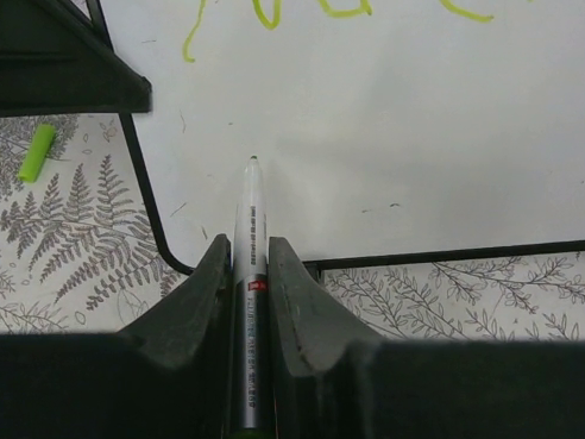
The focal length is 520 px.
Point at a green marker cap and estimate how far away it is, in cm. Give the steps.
Pixel: (42, 139)
Endpoints: (25, 181), (48, 124)
Size in the image = sqrt((48 - 25)**2 + (181 - 124)**2) = 61 px
Actual size ~ 4.4 cm
Distance from the camera = focal length * actual size / size in the image = 520 * 4.4 / 61 = 37.5 cm
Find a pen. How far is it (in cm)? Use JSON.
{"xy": [249, 436], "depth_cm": 9.1}
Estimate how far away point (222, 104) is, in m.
0.23
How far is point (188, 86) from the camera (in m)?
0.23
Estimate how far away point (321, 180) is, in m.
0.24
